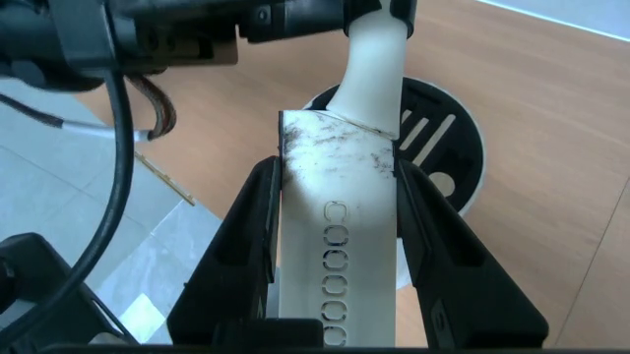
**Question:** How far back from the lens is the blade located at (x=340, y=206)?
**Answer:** 113 mm

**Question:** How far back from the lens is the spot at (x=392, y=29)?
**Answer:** 119 mm

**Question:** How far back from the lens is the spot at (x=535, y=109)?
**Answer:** 461 mm

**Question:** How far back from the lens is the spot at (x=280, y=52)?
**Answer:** 604 mm

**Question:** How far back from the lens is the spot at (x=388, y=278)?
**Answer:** 113 mm

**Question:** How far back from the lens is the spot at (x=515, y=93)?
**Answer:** 479 mm

